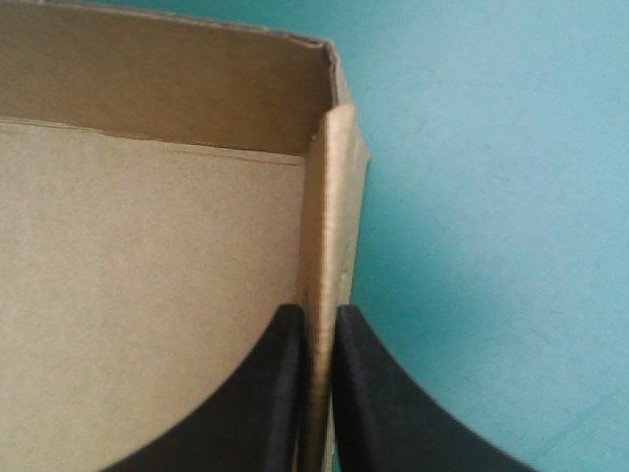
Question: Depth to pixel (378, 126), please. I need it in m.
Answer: Its depth is about 0.193 m.

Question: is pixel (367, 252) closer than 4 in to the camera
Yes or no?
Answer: no

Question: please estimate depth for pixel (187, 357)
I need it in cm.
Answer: Somewhere near 20.4 cm.

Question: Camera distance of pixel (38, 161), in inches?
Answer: It's 8.1 in away.

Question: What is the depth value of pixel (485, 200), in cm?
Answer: About 18.9 cm.

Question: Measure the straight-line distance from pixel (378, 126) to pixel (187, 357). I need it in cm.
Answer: My estimate is 12.1 cm.

